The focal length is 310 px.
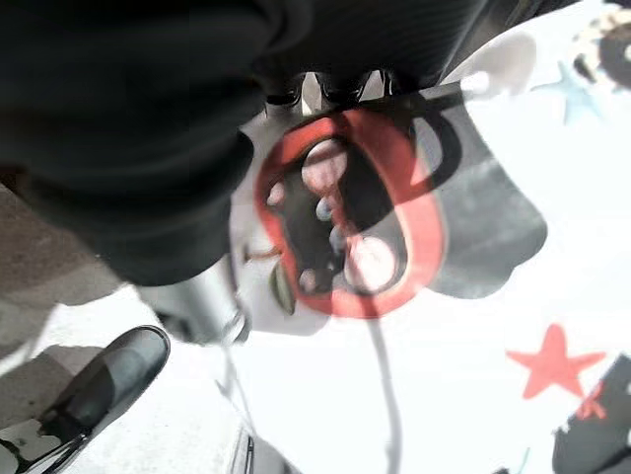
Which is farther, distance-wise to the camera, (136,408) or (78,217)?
(136,408)

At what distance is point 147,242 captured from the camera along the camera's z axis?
68 millimetres

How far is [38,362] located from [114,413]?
15.0 cm

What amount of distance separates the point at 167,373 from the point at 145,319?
0.090 metres

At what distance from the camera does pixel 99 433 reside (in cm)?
37.5

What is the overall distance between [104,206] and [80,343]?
0.505 meters

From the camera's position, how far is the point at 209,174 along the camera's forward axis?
2.45 inches

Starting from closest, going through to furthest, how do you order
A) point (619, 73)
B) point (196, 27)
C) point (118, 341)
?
point (196, 27), point (619, 73), point (118, 341)

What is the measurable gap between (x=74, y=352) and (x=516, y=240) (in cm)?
54.9

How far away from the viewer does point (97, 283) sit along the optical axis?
0.471m

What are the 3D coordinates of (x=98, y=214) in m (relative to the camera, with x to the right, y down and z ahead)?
(-0.039, -0.007, 0.060)

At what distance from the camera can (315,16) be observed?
0.187ft

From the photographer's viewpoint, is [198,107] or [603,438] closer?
[198,107]

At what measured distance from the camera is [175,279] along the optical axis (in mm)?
82

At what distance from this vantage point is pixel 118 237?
0.065 metres

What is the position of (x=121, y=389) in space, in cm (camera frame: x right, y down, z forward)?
(-22.5, 17.3, 39.2)

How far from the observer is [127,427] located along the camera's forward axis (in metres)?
0.455
